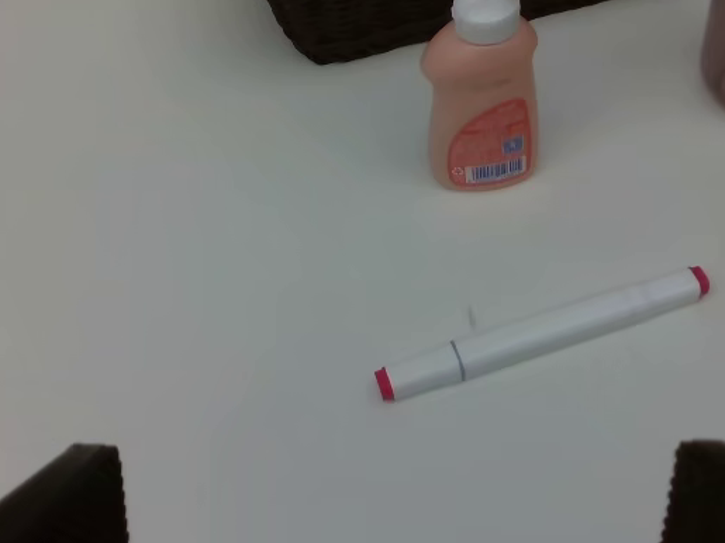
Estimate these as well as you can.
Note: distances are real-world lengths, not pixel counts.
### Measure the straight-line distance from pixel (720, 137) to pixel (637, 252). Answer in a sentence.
A straight line from pixel (720, 137) to pixel (637, 252) would be 8.9 cm long.

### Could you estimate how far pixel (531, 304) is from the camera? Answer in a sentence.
The distance between the lens and pixel (531, 304) is 40.4 cm.

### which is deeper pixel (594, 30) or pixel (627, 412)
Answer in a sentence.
Measured from the camera, the farther of pixel (594, 30) and pixel (627, 412) is pixel (594, 30).

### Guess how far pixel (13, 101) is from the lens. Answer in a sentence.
Pixel (13, 101) has a depth from the camera of 51.7 cm.

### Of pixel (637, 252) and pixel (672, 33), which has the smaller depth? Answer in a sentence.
Between pixel (672, 33) and pixel (637, 252), the nearer to the camera turns out to be pixel (637, 252).

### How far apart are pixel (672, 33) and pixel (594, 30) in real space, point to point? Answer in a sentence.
The vector from pixel (672, 33) to pixel (594, 30) has a length of 4.3 cm.

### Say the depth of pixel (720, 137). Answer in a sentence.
Pixel (720, 137) is at a depth of 44.9 cm.

